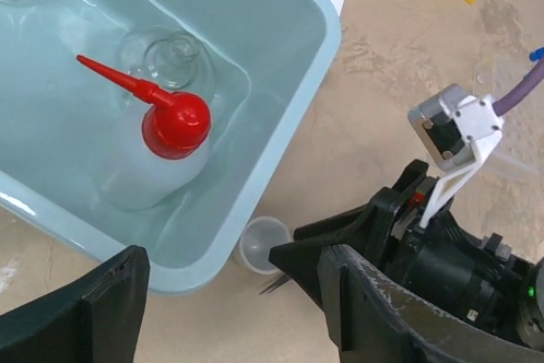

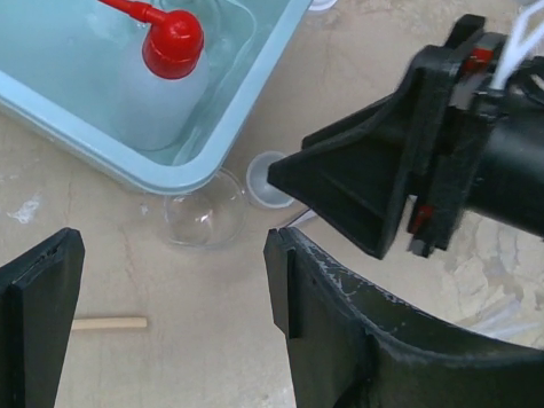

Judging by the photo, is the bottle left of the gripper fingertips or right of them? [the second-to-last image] left
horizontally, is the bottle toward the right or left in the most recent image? left
